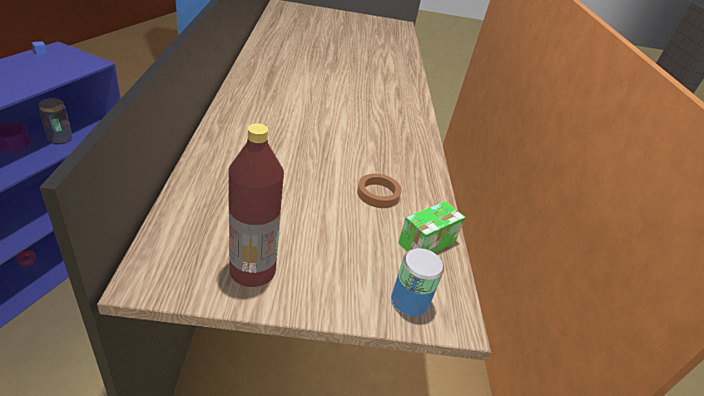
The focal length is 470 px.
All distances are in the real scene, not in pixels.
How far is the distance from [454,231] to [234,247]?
1.540 feet

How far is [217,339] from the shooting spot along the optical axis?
1.57 m

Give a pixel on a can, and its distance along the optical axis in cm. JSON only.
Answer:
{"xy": [417, 281], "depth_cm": 80.4}

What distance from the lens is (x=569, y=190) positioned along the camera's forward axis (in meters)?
1.27

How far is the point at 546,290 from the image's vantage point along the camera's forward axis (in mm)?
1321

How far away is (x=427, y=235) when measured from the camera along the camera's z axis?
0.94m

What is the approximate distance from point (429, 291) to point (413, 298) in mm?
32

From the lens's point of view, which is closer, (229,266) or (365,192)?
(229,266)

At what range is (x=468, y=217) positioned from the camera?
81.51 inches

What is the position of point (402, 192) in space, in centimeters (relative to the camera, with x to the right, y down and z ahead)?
(12.4, -1.3, 116.0)

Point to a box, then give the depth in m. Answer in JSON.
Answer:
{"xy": [432, 228], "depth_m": 0.951}

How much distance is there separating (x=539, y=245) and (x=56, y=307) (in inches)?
62.38

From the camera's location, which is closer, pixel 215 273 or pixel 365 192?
pixel 215 273

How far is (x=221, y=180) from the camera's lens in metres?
1.09

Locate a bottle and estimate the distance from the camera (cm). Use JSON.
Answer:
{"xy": [255, 210], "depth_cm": 74.4}

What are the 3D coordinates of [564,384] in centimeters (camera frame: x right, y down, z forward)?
(52.8, 46.4, 117.0)

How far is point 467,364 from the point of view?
1.65m

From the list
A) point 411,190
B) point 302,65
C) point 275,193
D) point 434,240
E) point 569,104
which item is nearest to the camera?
point 275,193

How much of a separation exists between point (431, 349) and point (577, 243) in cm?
59.0

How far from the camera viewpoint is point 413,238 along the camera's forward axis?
0.97 m
